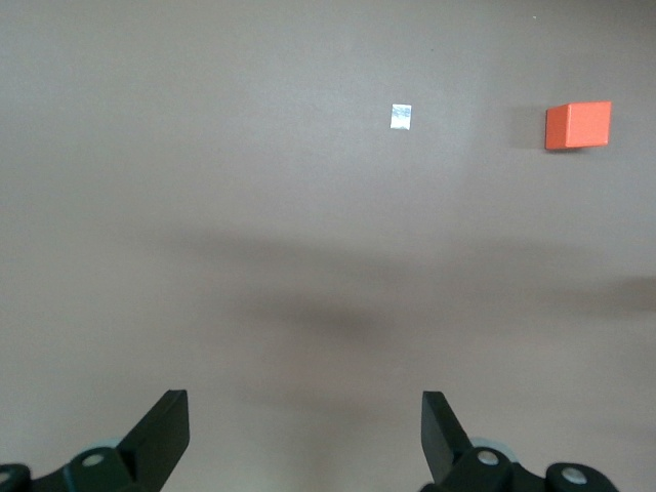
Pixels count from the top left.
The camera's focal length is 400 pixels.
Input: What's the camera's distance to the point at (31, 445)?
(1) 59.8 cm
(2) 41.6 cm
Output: (1)
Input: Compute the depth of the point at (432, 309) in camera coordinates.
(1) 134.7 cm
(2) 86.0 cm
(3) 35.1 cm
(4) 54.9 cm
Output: (4)
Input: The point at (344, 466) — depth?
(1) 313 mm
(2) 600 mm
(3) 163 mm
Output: (2)
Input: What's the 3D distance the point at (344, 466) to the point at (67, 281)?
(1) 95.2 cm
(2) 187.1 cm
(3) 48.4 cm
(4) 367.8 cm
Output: (3)
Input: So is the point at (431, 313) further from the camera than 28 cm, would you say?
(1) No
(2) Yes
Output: (2)
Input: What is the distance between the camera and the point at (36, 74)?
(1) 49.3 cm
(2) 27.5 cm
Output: (1)
